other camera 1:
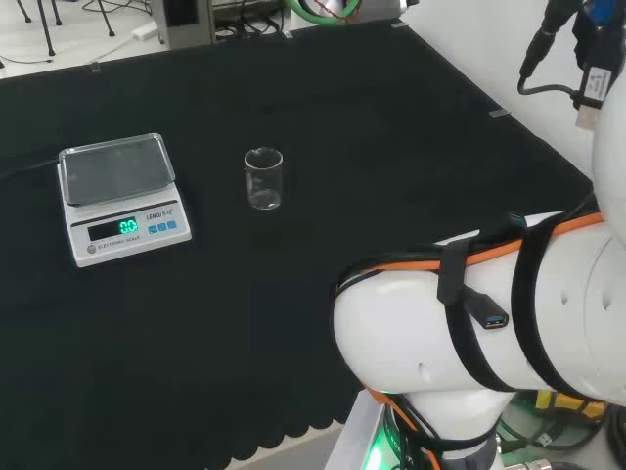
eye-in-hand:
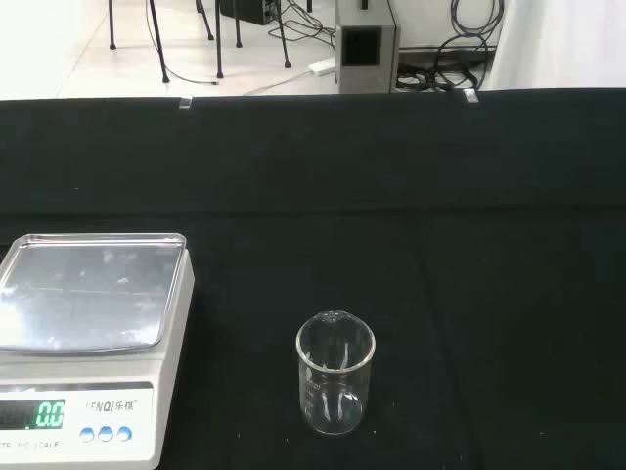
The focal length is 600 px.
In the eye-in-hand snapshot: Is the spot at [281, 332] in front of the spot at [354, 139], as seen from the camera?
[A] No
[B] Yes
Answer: B
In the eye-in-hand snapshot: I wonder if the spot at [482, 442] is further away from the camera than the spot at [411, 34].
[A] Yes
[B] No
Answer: B
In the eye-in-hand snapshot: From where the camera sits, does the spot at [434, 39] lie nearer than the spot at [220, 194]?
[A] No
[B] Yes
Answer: A
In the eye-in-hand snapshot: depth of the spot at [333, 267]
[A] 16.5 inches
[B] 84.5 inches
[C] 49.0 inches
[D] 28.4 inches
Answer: D
